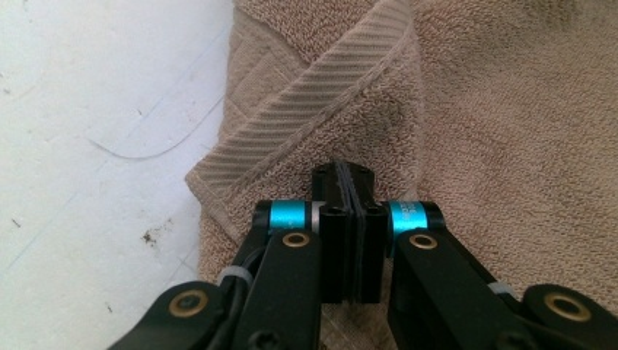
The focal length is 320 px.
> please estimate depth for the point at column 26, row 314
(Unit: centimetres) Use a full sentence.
From where the picture was taken, the point at column 26, row 314 is about 11.4 cm away.
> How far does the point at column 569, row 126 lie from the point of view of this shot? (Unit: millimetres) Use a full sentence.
The camera is separated from the point at column 569, row 126 by 129 mm.
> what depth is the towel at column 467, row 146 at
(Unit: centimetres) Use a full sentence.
The depth of the towel at column 467, row 146 is 11.5 cm.
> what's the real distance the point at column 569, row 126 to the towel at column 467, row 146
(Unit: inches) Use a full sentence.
The estimated distance from the towel at column 467, row 146 to the point at column 569, row 126 is 2.1 in.
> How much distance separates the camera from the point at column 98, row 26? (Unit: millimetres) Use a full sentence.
The distance from the camera to the point at column 98, row 26 is 165 mm.
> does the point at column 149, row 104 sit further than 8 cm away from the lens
Yes.
